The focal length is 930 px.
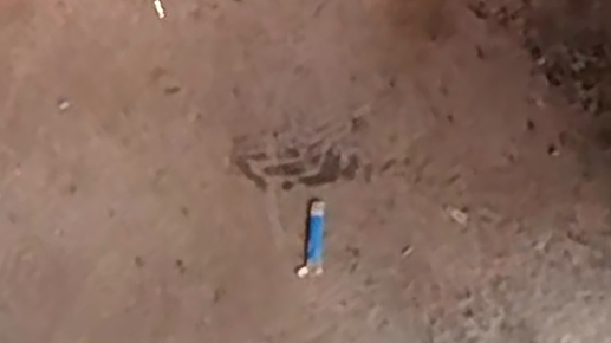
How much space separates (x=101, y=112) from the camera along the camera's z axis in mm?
571

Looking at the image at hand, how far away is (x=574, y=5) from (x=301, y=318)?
265 millimetres

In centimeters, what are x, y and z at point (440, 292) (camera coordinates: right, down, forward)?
(7.4, 6.7, 51.3)

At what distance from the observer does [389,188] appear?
1.778ft

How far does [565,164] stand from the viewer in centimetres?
54.3

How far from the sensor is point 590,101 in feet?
1.838

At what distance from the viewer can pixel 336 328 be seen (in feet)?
1.657

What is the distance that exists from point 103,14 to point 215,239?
0.178 m

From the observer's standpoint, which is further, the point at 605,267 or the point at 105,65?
the point at 105,65

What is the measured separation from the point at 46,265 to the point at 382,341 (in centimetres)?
19.6

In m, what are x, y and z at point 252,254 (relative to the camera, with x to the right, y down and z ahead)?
(-0.030, 0.047, 0.526)

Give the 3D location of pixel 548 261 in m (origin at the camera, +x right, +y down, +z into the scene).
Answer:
(0.135, 0.050, 0.519)

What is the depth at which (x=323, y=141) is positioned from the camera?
55.7cm

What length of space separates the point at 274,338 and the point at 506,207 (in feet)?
0.501

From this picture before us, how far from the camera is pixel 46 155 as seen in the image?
0.559 metres

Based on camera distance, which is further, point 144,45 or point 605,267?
point 144,45

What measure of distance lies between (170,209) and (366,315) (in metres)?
0.130

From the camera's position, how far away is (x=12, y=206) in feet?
1.787

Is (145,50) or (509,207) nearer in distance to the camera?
(509,207)

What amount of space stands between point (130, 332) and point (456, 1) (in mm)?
287

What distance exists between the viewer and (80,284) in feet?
1.717
